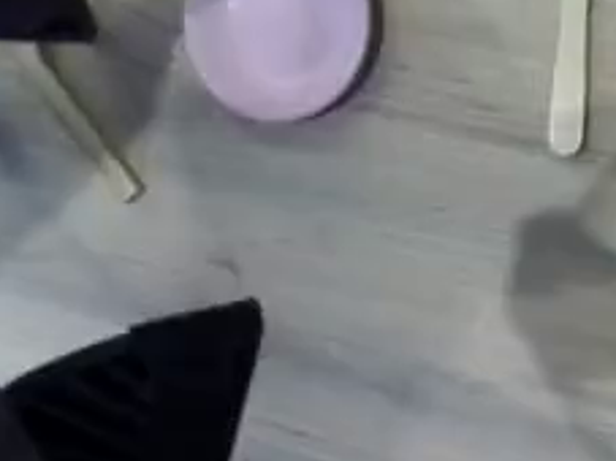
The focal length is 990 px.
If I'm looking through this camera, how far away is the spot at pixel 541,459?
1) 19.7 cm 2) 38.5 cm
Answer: 2) 38.5 cm
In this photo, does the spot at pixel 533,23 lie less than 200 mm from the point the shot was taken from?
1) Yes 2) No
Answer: 2) No
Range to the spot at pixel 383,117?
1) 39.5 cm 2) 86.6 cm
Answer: 1) 39.5 cm
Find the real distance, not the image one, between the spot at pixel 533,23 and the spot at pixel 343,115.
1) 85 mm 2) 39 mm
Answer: 1) 85 mm
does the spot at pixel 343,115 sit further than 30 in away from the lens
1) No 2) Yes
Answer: 1) No
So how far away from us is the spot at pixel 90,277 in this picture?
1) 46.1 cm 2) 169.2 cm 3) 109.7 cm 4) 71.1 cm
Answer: 1) 46.1 cm
